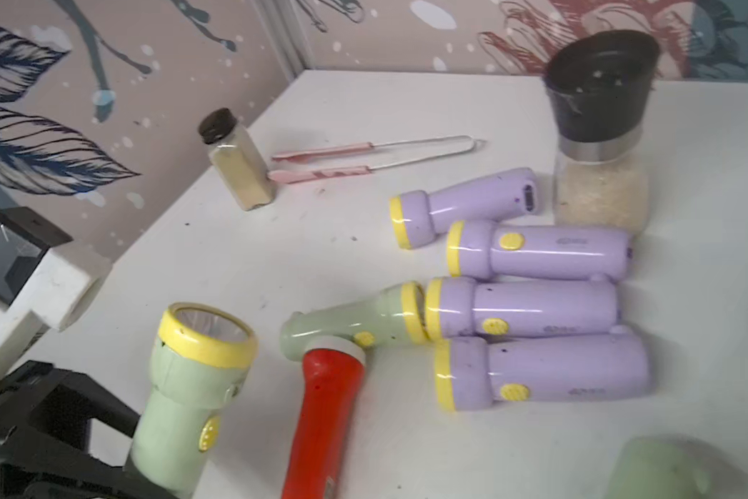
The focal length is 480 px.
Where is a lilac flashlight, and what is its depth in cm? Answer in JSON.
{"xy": [498, 196], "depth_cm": 39.5}
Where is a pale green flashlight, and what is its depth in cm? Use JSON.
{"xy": [207, 342], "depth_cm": 20.8}
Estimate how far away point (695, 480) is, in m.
0.234
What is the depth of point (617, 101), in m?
0.278
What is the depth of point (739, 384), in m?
0.276
